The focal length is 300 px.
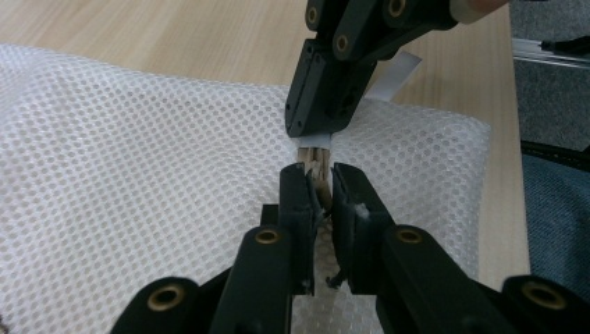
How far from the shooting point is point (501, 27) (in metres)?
0.163

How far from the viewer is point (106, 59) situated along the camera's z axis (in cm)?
16.8

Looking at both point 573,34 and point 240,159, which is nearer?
point 240,159

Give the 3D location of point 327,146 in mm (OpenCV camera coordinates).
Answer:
(13, -8, 120)

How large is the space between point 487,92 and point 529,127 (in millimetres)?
840

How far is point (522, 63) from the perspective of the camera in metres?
0.885

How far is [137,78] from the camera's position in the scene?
0.155 metres

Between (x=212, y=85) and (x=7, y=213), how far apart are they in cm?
10.1

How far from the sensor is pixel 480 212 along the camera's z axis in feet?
0.388

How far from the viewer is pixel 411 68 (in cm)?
14.1

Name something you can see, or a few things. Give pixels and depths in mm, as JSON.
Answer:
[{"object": "beige zipper", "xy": [315, 162], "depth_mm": 119}]

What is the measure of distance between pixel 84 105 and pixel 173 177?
64 millimetres

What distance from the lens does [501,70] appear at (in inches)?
5.92

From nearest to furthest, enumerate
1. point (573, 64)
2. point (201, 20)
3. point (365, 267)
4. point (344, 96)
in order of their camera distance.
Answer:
point (365, 267) → point (344, 96) → point (201, 20) → point (573, 64)

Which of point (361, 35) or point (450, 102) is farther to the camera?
point (450, 102)

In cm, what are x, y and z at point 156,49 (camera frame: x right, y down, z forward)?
(-7.9, -6.7, 17.0)

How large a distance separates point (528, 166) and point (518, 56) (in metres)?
0.921

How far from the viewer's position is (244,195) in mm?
124
